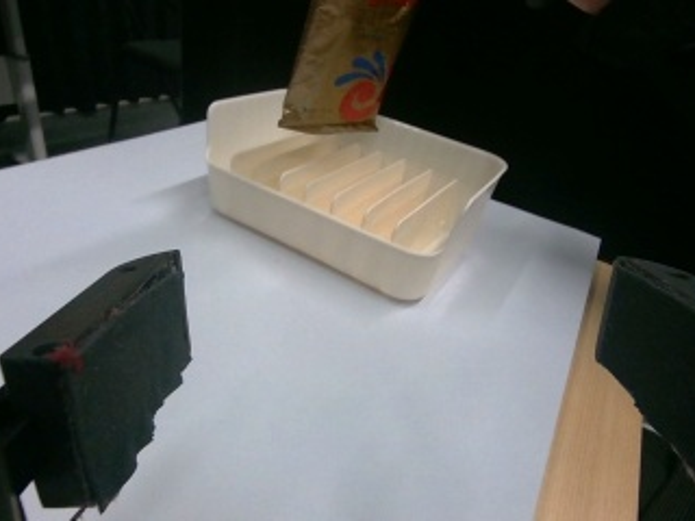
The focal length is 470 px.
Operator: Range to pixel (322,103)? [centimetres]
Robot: roughly 37.3 cm
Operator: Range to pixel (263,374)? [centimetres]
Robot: roughly 28.1 cm
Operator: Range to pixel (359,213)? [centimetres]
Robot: roughly 38.0 cm
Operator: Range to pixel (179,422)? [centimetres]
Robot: roughly 24.4 cm
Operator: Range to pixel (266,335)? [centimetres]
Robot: roughly 30.9 cm
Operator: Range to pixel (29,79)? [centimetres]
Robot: roughly 156.9 cm
